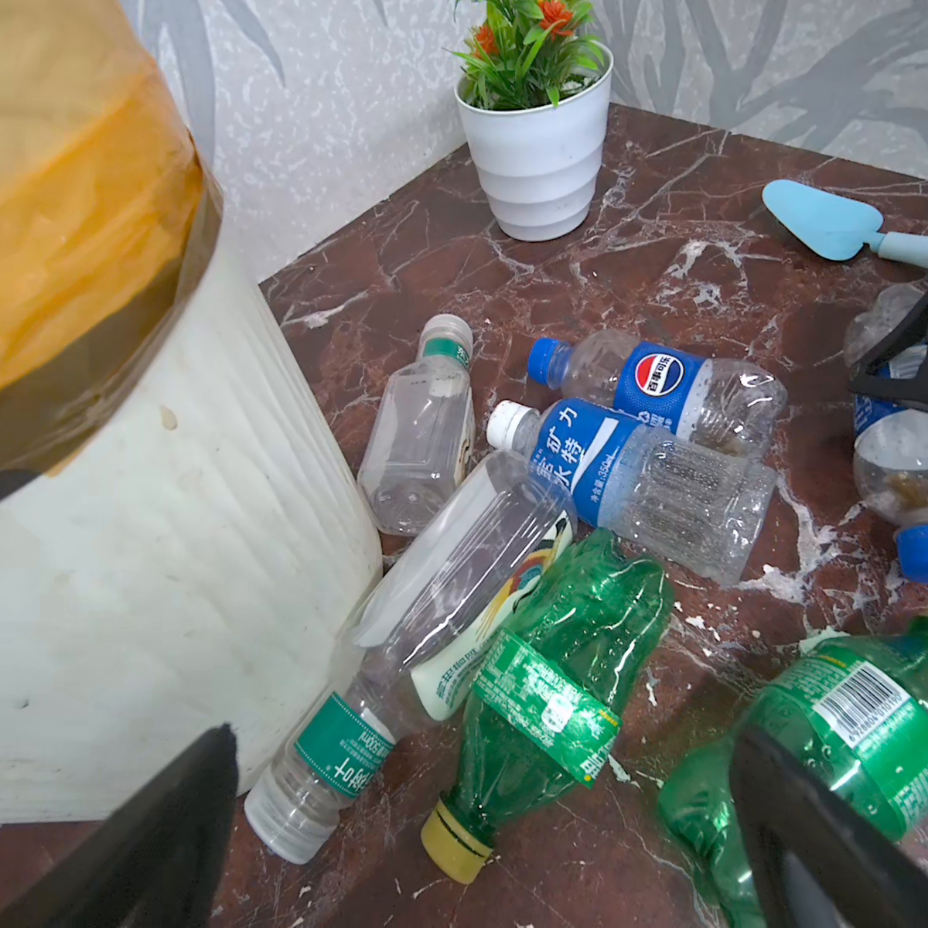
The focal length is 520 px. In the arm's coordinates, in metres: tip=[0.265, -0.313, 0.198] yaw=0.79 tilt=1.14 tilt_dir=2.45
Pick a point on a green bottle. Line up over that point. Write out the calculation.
Green bottle: at (864, 710)
Going straight down, the gripper lands at: (551, 844)
Gap right in the image ≈ 0.121 m
Gap up in the image ≈ 0.031 m
Image right, in the arm's axes = (cos(yaw), sin(yaw)) = (cos(0.79), sin(0.79)) = (0.704, 0.710)
Image up, in the arm's axes = (-sin(yaw), cos(yaw)) = (-0.710, 0.704)
Move = gap right × image right + gap up × image up = 0.121 × (0.704, 0.710) + 0.031 × (-0.710, 0.704) = (0.063, 0.108) m
New position = tip + move = (0.265, -0.313) + (0.063, 0.108) = (0.328, -0.205) m
Distance to move = √(0.063² + 0.108²) = 0.125 m
Already lined up (within 0.02 m)? 0.125 ≥ 0.02, so no
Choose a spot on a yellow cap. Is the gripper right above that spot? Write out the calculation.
Yellow cap: at (451, 845)
Going straight down, the gripper lands at: (551, 844)
Gap right in the image ≈ -0.041 m
Gap up in the image ≈ -0.001 m
Image right, in the arm's axes = (cos(yaw), sin(yaw)) = (cos(0.79), sin(0.79)) = (0.704, 0.710)
Image up, in the arm's axes = (-sin(yaw), cos(yaw)) = (-0.710, 0.704)
Move = gap right × image right + gap up × image up = -0.041 × (0.704, 0.710) + (-0.001) × (-0.710, 0.704) = (-0.028, -0.030) m
New position = tip + move = (0.265, -0.313) + (-0.028, -0.030) = (0.237, -0.343) m
Distance to move = √((-0.028)² + (-0.030)²) = 0.041 m
Lined up (within 0.02 m)? 0.041 ≥ 0.02, so no
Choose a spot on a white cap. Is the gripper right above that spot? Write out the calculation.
White cap: at (508, 414)
Going straight down, the gripper lands at: (551, 844)
Gap right in the image ≈ -0.005 m
Gap up in the image ≈ 0.204 m
Image right, in the arm's axes = (cos(yaw), sin(yaw)) = (cos(0.79), sin(0.79)) = (0.704, 0.710)
Image up, in the arm's axes = (-sin(yaw), cos(yaw)) = (-0.710, 0.704)
Move = gap right × image right + gap up × image up = -0.005 × (0.704, 0.710) + 0.204 × (-0.710, 0.704) = (-0.148, 0.140) m
New position = tip + move = (0.265, -0.313) + (-0.148, 0.140) = (0.117, -0.173) m
Distance to move = √((-0.148)² + 0.140²) = 0.204 m
Lined up (within 0.02 m)? 0.204 ≥ 0.02, so no
